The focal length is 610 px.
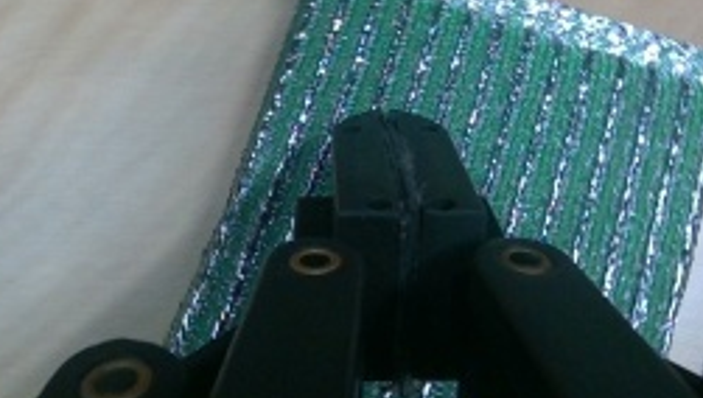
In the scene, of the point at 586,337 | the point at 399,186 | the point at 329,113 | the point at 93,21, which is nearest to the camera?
the point at 586,337

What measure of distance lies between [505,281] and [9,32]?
0.121 meters

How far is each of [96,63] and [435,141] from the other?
0.080 metres

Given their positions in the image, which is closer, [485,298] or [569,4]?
[485,298]

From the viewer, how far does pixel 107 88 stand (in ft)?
0.425

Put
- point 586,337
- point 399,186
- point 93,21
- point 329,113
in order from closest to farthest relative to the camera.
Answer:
point 586,337
point 399,186
point 329,113
point 93,21

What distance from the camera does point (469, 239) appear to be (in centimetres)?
8.2

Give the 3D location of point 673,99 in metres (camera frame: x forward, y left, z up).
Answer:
(0.132, -0.070, 0.022)

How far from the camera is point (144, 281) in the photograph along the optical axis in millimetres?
123

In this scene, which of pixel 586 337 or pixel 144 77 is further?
pixel 144 77

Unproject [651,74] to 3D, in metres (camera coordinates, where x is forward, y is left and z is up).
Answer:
(0.133, -0.065, 0.027)

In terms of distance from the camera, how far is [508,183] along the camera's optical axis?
0.358 feet

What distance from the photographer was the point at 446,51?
0.116 m

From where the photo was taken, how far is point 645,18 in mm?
138

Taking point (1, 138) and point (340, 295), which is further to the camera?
point (1, 138)

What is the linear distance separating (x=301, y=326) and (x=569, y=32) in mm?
100

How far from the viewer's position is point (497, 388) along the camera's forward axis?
0.241ft

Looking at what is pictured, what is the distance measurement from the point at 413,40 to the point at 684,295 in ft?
0.248

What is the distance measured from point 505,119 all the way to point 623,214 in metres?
0.035

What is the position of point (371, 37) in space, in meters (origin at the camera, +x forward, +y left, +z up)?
(0.115, -0.004, 0.031)

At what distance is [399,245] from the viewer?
82 millimetres

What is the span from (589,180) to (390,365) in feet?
0.216

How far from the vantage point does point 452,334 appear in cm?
8.5
